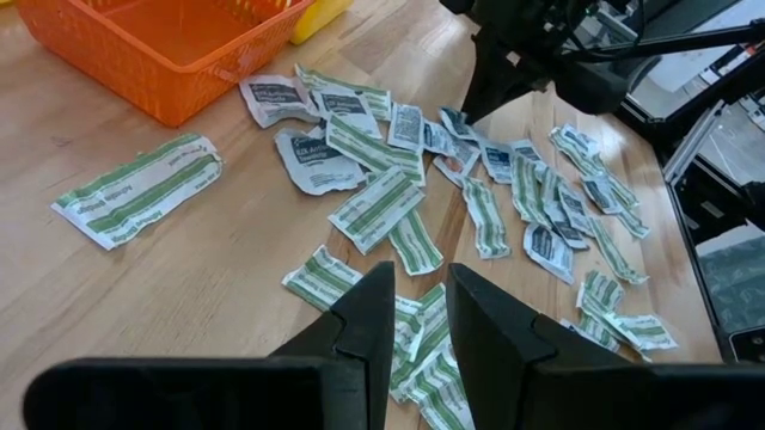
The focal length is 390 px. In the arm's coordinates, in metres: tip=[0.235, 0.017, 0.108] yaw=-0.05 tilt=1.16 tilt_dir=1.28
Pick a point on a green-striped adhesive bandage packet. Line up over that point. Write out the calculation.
Green-striped adhesive bandage packet: at (126, 201)
Spot straight below the gripper: (291, 400)
Offset right in the image: about -0.104 m
Offset up in the image: about 0.080 m
Image right, in the arm's axes = (cos(yaw), sin(yaw)) = (cos(-0.05), sin(-0.05)) = (0.999, -0.050)
Image up, in the arm's axes = (-sin(yaw), cos(yaw)) = (0.050, 0.999)
Move = offset right * image right + offset up * image up = -0.104 * (0.999, -0.050) + 0.080 * (0.050, 0.999) = (-0.100, 0.085) m
Target = tip + move = (0.235, 0.017) + (-0.100, 0.085) = (0.135, 0.102) m
Distance to move = sqrt((-0.100)^2 + 0.085^2) = 0.131 m
Lined up before moving (within 0.02 m)? 0.131 >= 0.02, so no
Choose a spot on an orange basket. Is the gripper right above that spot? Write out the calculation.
Orange basket: at (208, 30)
Spot straight below the gripper: (291, 400)
Offset right in the image: about -0.116 m
Offset up in the image: about 0.245 m
Image right, in the arm's axes = (cos(yaw), sin(yaw)) = (cos(-0.05), sin(-0.05)) = (0.999, -0.050)
Image up, in the arm's axes = (-sin(yaw), cos(yaw)) = (0.050, 0.999)
Move = offset right * image right + offset up * image up = -0.116 * (0.999, -0.050) + 0.245 * (0.050, 0.999) = (-0.104, 0.251) m
Target = tip + move = (0.235, 0.017) + (-0.104, 0.251) = (0.131, 0.268) m
Distance to move = sqrt((-0.104)^2 + 0.251^2) = 0.272 m
Lined up (within 0.02 m)? 0.272 >= 0.02, so no
